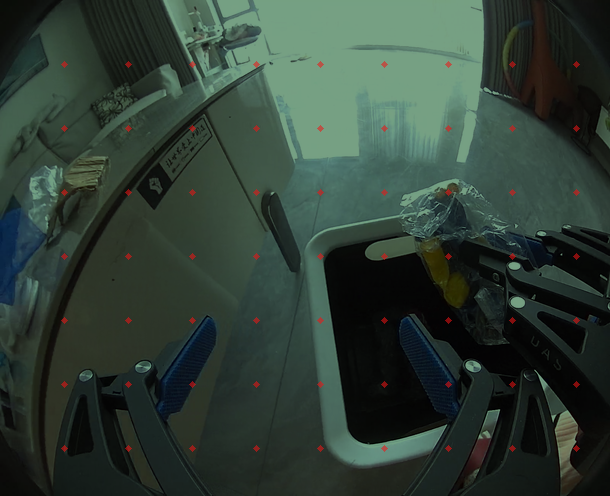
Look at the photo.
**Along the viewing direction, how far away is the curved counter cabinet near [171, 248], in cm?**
19.5 cm

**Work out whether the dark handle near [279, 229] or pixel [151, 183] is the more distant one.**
the dark handle near [279, 229]

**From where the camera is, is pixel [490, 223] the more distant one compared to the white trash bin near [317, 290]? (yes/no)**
no

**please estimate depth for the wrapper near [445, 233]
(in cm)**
12.0 cm

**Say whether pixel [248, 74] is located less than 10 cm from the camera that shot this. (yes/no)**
no

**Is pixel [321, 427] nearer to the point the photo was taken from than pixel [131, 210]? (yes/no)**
no

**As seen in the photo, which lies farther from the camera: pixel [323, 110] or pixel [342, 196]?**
pixel [323, 110]

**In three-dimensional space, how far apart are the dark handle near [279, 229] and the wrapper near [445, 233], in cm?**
32.1 cm

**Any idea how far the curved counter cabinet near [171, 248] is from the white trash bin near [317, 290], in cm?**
14.0 cm

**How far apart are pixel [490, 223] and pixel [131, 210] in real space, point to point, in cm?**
25.5 cm

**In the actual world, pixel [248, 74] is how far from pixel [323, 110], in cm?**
92.5 cm

